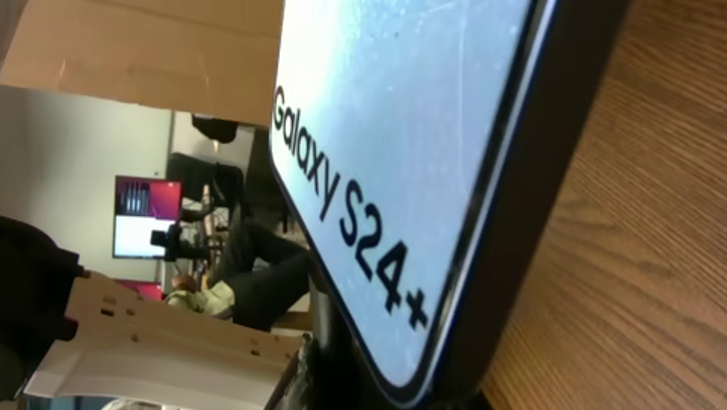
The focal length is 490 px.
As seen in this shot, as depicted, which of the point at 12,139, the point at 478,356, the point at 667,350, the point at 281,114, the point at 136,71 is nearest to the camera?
the point at 478,356

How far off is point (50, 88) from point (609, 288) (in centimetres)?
81.3

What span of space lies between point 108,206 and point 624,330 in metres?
3.800

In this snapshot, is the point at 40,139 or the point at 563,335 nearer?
the point at 563,335

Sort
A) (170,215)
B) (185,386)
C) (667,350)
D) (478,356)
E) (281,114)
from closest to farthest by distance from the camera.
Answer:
(478,356)
(281,114)
(667,350)
(185,386)
(170,215)

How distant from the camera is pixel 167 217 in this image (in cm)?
290.0

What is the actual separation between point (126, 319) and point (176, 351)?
0.123ft

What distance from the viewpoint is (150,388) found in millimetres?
318

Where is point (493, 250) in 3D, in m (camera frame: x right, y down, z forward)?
(0.011, 0.004, 0.040)

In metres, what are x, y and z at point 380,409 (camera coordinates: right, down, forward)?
(0.002, 0.028, 0.068)

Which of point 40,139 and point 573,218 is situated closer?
point 573,218

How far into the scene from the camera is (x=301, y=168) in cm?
7.8

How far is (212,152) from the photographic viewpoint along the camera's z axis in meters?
3.533

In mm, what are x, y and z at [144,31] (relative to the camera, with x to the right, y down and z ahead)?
(-357, -283, 780)

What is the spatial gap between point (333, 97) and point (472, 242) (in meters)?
0.034

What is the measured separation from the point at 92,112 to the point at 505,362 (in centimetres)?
366.9

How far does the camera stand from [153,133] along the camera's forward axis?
3.483 meters

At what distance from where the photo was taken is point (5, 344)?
247 millimetres

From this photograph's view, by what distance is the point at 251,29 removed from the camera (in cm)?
83.2

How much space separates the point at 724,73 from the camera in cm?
27.8

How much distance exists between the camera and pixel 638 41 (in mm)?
330

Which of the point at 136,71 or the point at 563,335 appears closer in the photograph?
the point at 563,335

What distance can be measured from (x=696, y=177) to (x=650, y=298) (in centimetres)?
7.8
